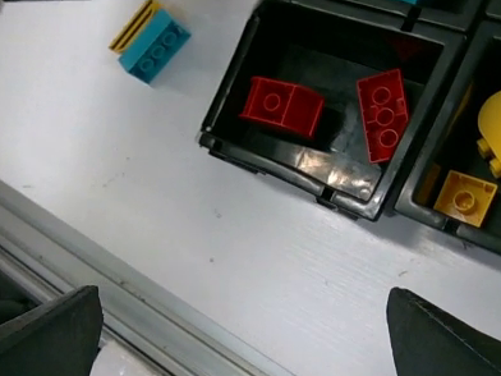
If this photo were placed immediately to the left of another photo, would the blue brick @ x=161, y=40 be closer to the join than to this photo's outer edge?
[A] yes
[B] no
[B]
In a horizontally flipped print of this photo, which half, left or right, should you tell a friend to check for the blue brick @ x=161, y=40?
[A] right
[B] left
[A]
